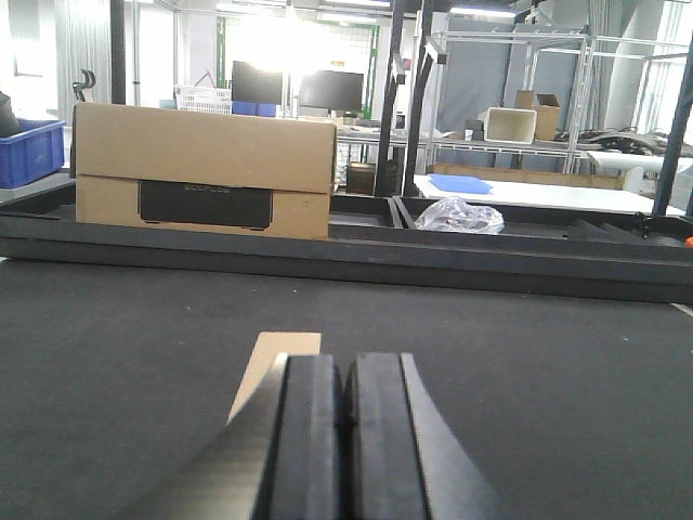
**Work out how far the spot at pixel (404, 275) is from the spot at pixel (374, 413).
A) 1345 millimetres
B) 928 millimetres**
B)

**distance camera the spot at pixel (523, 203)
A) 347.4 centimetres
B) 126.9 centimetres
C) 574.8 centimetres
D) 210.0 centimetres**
D)

